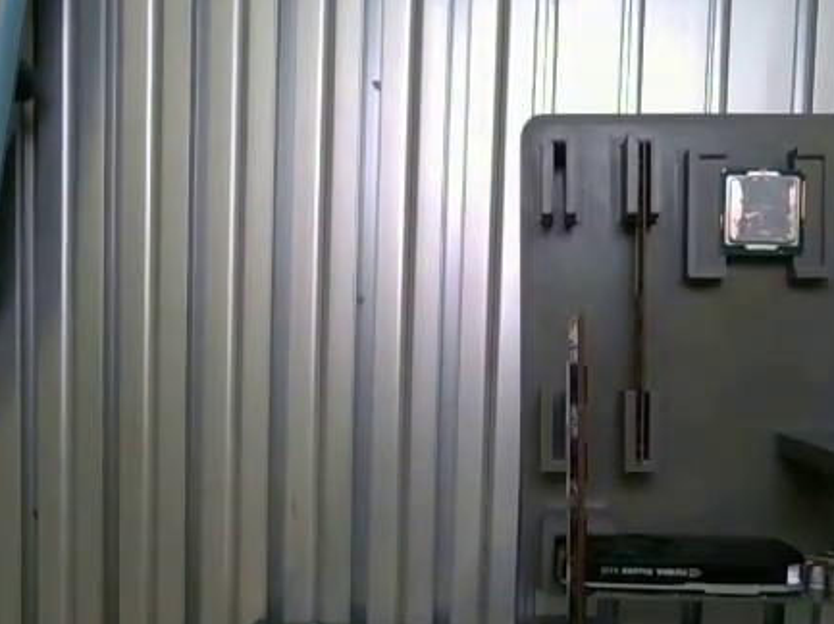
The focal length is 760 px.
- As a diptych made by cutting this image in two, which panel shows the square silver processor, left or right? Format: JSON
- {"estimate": "right"}
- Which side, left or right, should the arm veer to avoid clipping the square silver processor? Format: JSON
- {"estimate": "left"}
